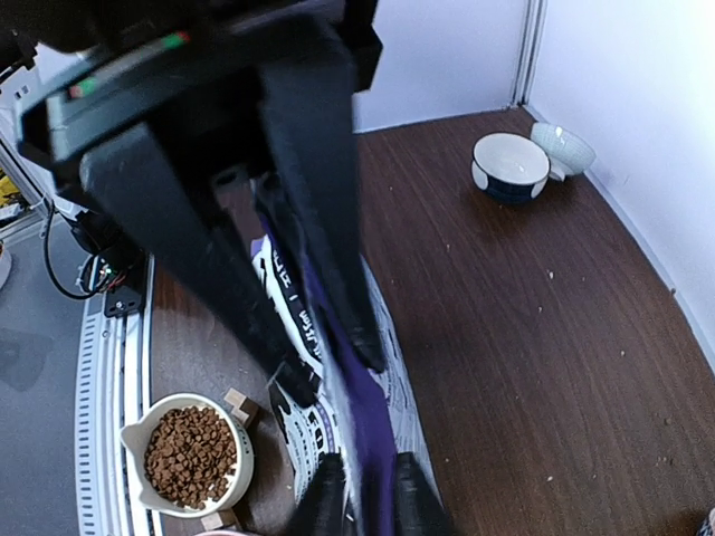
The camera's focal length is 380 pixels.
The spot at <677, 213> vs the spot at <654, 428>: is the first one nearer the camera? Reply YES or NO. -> NO
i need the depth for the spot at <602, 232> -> 48.3 cm
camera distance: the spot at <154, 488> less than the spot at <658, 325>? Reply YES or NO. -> YES
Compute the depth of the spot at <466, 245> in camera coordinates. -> 48.5 cm
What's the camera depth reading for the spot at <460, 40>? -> 58.3 cm
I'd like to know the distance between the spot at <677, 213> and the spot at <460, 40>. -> 46.2 cm
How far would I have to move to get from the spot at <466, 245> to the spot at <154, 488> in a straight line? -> 46.7 cm
